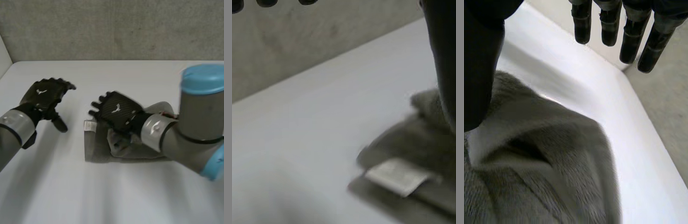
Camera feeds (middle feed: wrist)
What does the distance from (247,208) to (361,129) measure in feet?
0.57

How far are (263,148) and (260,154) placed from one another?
0.046 ft

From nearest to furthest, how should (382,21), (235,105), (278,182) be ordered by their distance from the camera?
1. (278,182)
2. (235,105)
3. (382,21)

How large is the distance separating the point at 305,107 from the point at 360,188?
25.1 cm

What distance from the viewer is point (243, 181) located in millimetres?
340

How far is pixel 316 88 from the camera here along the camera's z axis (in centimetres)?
58.1

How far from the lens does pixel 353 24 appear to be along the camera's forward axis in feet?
2.59

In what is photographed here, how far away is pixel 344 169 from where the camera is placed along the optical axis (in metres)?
0.31

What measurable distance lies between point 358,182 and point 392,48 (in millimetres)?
494

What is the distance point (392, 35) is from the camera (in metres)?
0.84

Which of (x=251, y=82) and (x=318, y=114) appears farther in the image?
(x=251, y=82)

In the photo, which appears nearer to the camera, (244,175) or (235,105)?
(244,175)

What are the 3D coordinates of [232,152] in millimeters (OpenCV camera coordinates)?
(-171, 62, 417)

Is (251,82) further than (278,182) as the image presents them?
Yes

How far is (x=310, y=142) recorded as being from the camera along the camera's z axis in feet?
1.26

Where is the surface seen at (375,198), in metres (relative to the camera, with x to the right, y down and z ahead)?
(0.028, 0.079, 0.266)

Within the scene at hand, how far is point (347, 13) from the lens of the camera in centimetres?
76.8

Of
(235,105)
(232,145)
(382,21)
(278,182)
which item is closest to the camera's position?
(278,182)

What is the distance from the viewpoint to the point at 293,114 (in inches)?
19.20

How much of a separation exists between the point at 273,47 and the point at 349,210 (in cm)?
51.6

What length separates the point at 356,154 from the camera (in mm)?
333

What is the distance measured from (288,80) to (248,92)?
0.10 metres

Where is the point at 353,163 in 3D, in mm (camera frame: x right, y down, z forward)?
(10, 58, 320)
